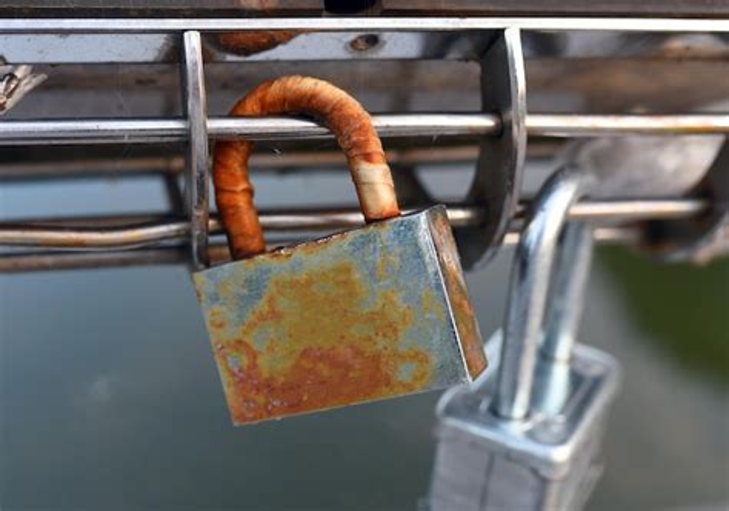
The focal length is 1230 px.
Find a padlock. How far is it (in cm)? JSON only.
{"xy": [332, 283], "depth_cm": 24.9}
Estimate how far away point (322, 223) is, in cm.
28.0
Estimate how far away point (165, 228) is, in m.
0.266
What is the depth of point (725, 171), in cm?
30.3
